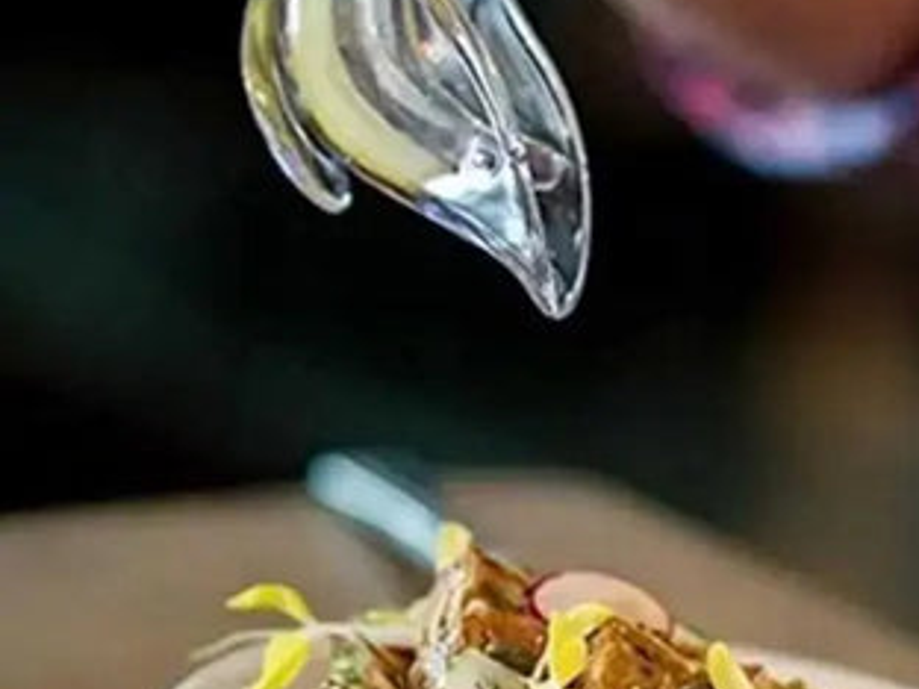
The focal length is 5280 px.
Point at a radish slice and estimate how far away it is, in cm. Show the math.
Location: (602, 596)
Edges: (531, 587), (667, 610)
Size in pixels = √((667 - 531)² + (610 - 587)²) = 138 px
Actual size ≈ 2.7 cm
Distance from the camera = focal length × actual size / size in pixels = 5280 × 2.7 / 138 = 103.3 cm
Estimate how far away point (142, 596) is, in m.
1.23
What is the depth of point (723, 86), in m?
1.53
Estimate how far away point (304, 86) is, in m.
1.08
